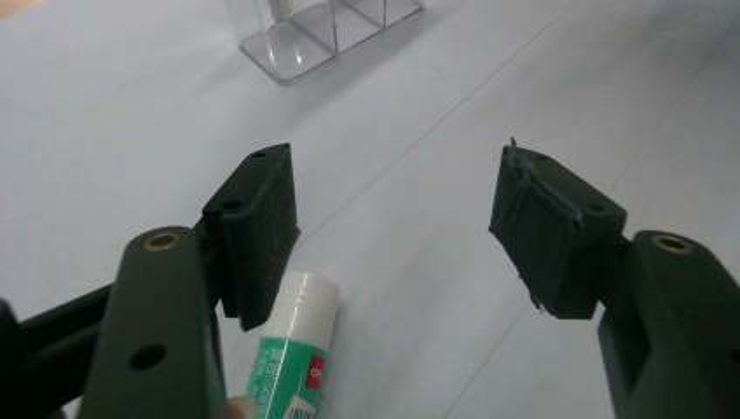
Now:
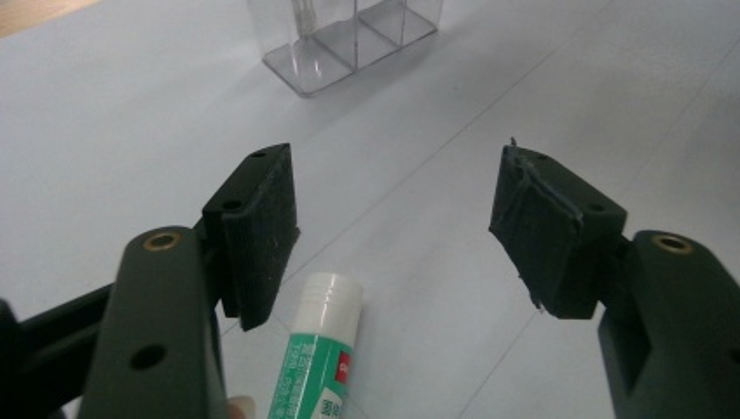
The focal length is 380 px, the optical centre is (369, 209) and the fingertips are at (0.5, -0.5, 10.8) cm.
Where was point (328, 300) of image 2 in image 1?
[299, 301]
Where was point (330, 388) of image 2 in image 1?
[300, 396]
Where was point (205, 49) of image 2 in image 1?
[179, 38]
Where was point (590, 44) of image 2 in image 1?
[586, 17]
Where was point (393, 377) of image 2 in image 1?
[372, 380]
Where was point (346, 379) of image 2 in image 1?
[319, 385]
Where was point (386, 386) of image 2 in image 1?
[365, 390]
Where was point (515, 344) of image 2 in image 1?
[503, 342]
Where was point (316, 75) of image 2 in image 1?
[296, 61]
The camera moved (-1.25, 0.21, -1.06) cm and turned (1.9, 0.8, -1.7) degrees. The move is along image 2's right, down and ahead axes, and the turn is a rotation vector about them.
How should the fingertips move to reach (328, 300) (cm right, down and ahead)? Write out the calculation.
Match in image 1: (299, 301)
Lens distortion: small
With the camera's turn undone = (299, 301) rotated by (-1.9, -0.8, 1.7) degrees = (290, 312)
Parallax in x = 290 - 328 = -38 px
Pixels from centre = 290 - 369 = -79 px
Depth = (focal length × move right - pixels from centre × move ahead) / parallax = (380 × (-1.25) - (-79) × (-1.06)) / (-38) = (-475 - 83.74) / (-38) = -558.74 / (-38) = 14.7 cm
Right of the camera = (x - centre x) × depth / focal length = (328 - 369) × 14.7 / 380 = -1.6 cm
Down from the camera = (y - centre y) × depth / focal length = (300 - 209) × 14.7 / 380 = 3.5 cm
From the fingertips = (right, down, depth) - fingertips = (-1.6, 3.5, 14.7) - (0.5, -0.5, 10.8) = (-2.1, 4.0, 3.9) cm
Would the fingertips close on that exact spot? no
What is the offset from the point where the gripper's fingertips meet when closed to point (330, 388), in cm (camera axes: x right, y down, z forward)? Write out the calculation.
Match in image 1: (300, 396)
Lens distortion: small
With the camera's turn undone = (300, 396) rotated by (-1.9, -0.8, 1.7) degrees = (287, 410)
Parallax in x = 287 - 330 = -43 px
Pixels from centre = 287 - 369 = -82 px
Depth = (focal length × move right - pixels from centre × move ahead) / parallax = (380 × (-1.25) - (-82) × (-1.06)) / (-43) = (-475 - 86.92) / (-43) = -561.92 / (-43) = 13.1 cm
Right of the camera = (x - centre x) × depth / focal length = (330 - 369) × 13.1 / 380 = -1.3 cm
Down from the camera = (y - centre y) × depth / focal length = (388 - 209) × 13.1 / 380 = 6.2 cm
From the fingertips = (right, down, depth) - fingertips = (-1.3, 6.2, 13.1) - (0.5, -0.5, 10.8) = (-1.8, 6.7, 2.3) cm
Would the fingertips close on that exact spot? no
